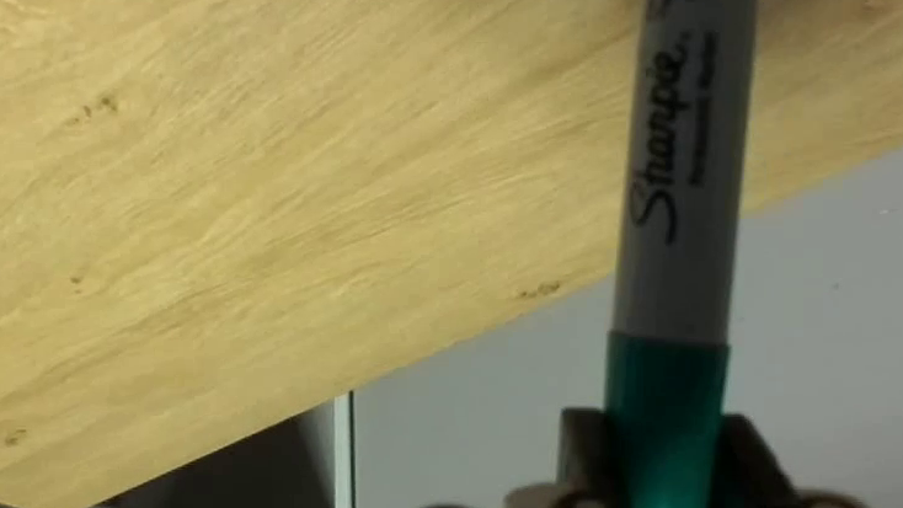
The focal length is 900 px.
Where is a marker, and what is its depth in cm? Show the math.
Position in the image: (668, 353)
Edges: (619, 256), (733, 265)
Size in pixels = √((733 - 619)² + (265 - 256)²) = 114 px
Real size ≈ 1.9 cm
Distance from the camera = focal length × real size / size in pixels = 900 × 1.9 / 114 = 15.0 cm
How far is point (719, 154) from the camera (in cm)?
15.0
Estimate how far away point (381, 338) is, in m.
0.55
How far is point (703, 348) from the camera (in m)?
0.15
